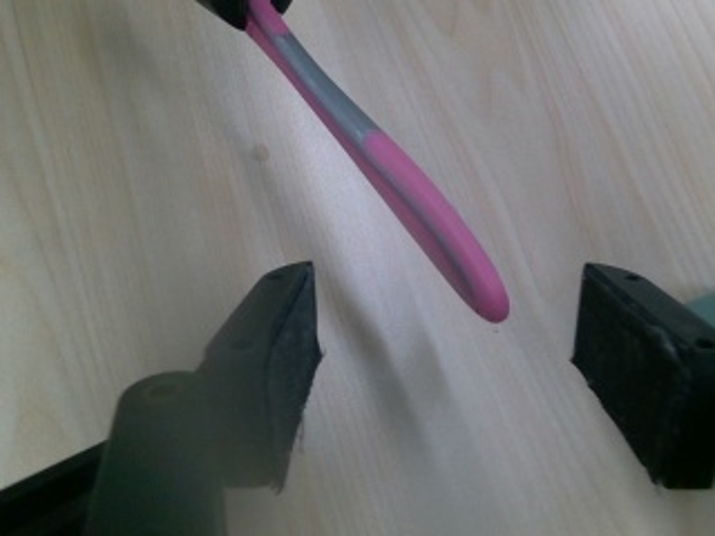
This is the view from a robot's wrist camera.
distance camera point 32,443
It's roughly 0.140 metres from the lens.
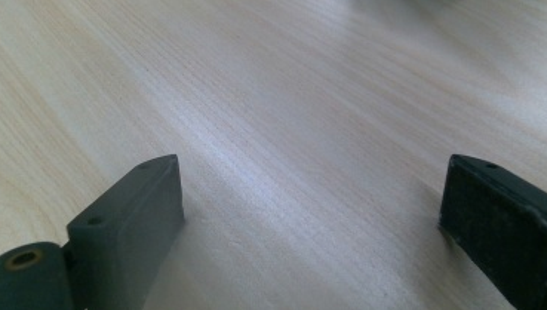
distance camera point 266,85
It's roughly 0.128 metres from the lens.
